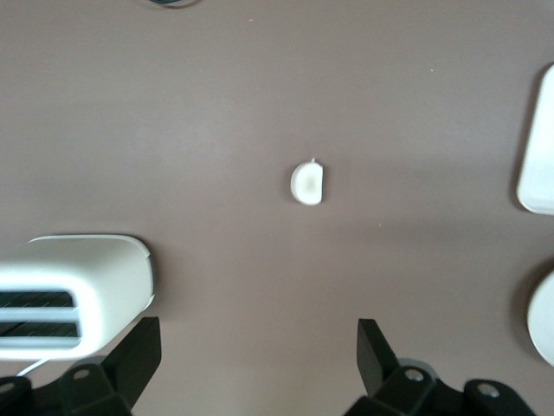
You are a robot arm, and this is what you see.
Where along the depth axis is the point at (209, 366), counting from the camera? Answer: About 59.3 centimeters.
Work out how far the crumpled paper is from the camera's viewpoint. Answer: There isn't a crumpled paper in this view.
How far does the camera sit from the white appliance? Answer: About 41.7 centimeters.
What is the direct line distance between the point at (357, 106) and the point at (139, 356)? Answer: About 47.2 centimeters.
